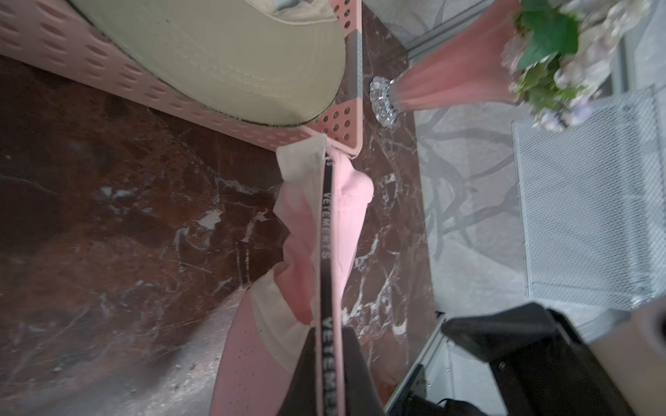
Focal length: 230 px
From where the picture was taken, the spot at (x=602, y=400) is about 14.0 centimetres away.
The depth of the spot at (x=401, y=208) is 52.7 centimetres.
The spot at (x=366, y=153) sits 42.6 centimetres from the camera.
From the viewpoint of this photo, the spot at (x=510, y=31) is 27.8 centimetres away.
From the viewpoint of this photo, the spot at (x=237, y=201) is 23.0 centimetres away.
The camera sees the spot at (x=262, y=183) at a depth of 25.3 centimetres.
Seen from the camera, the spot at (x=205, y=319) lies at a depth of 19.9 centimetres.
